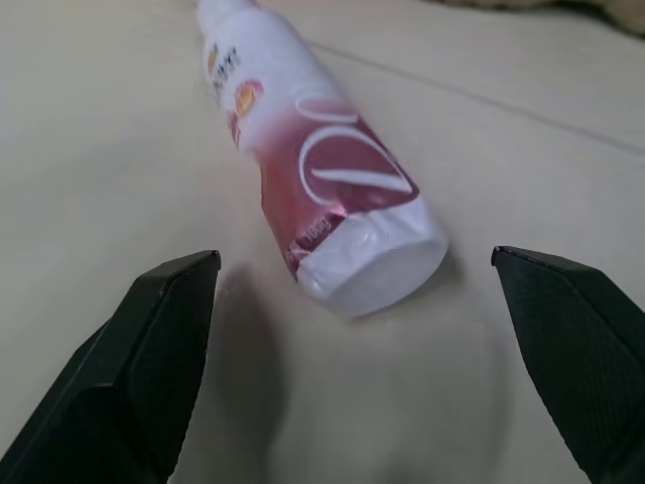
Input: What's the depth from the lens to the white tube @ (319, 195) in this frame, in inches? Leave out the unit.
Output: 3.9
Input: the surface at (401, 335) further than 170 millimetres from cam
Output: No
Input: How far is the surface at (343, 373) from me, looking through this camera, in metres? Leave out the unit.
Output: 0.098
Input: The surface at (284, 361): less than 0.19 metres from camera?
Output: Yes
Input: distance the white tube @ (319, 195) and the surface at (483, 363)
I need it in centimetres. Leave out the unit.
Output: 5.9
